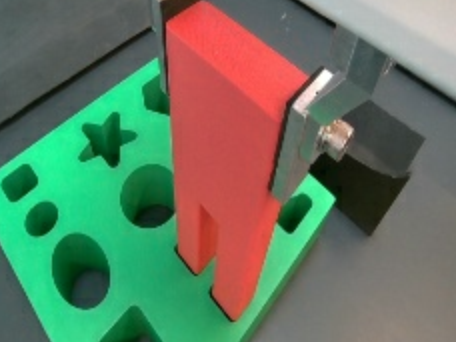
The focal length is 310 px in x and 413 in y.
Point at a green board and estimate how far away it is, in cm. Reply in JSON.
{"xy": [95, 195], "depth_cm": 27.4}
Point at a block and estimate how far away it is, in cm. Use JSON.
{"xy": [231, 93], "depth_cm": 12.1}
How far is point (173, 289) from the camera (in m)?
0.239
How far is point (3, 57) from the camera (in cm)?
35.9
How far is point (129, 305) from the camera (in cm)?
23.1
